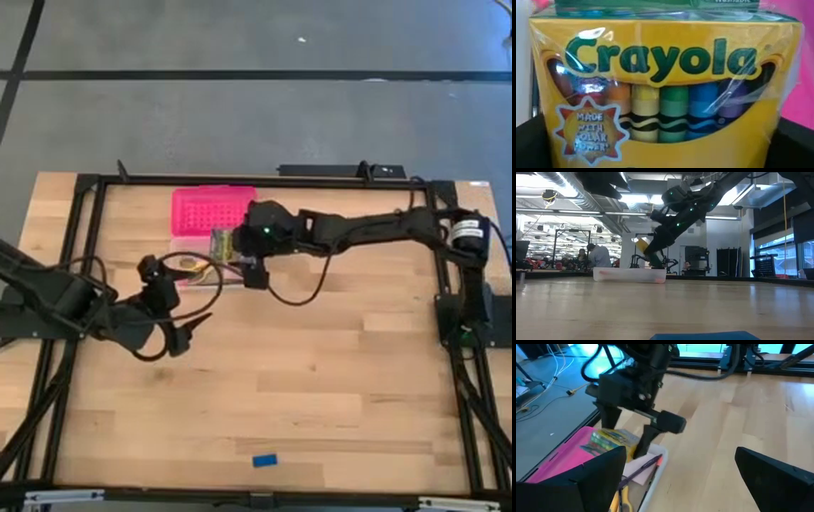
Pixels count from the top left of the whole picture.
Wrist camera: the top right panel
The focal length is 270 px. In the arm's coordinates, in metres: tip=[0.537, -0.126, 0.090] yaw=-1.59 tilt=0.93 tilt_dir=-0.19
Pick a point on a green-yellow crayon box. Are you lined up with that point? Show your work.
Green-yellow crayon box: pixel (663, 88)
Where the gripper would land if lowered straight down: (653, 117)
Offset right in the image ≈ -0.010 m (as if seen from straight overhead; perspective puts the point's pixel right of the landing spot)
Offset up in the image ≈ -0.008 m (as if seen from straight overhead; perspective puts the point's pixel above the landing spot)
Image right, in the arm's axes = (cos(yaw), sin(yaw)) = (cos(-1.59), sin(-1.59)) = (-0.019, -1.000)
Image up, in the arm's axes = (-sin(yaw), cos(yaw)) = (1.000, -0.019)
Move = offset right * image right + offset up * image up = -0.010 * (-0.019, -1.000) + (-0.008) * (1.000, -0.019) = (-0.008, 0.010) m
New position = tip + move = (0.537, -0.126) + (-0.008, 0.010) = (0.529, -0.116) m
Distance to move = sqrt((-0.008)^2 + 0.010^2) = 0.013 m
Lined up (within 0.02 m)? 0.013 < 0.02, so yes
